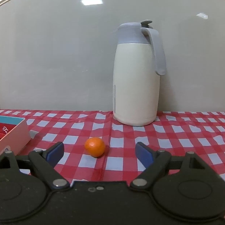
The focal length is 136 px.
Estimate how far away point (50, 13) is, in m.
0.381
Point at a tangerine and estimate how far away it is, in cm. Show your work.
Location: (95, 146)
Edges: (87, 139), (103, 154)
Size in pixels = √((103 - 87)² + (154 - 139)²) = 22 px
Actual size ≈ 4.0 cm
Depth = focal length × actual size / size in pixels = 136 × 4.0 / 22 = 24.7 cm
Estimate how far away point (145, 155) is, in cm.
10.7
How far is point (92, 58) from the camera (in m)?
0.432
